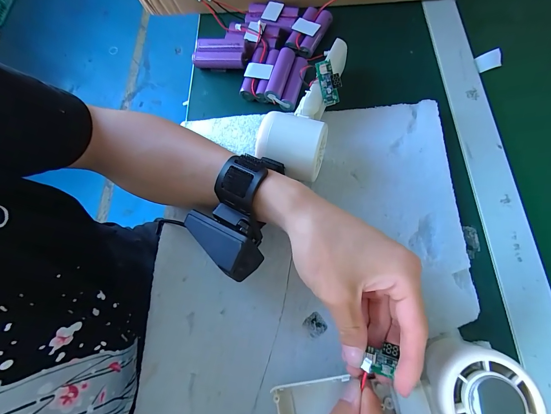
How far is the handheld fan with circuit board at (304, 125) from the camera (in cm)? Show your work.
Endpoints: (337, 38), (302, 182)
Actual size ≈ 14.2 cm
Size in the image = √((337 − 302)² + (182 − 38)²) = 148 px
Focal length ≈ 280 px
Distance from the camera = focal length × actual size / size in the image = 280 × 14.2 / 148 = 26.9 cm
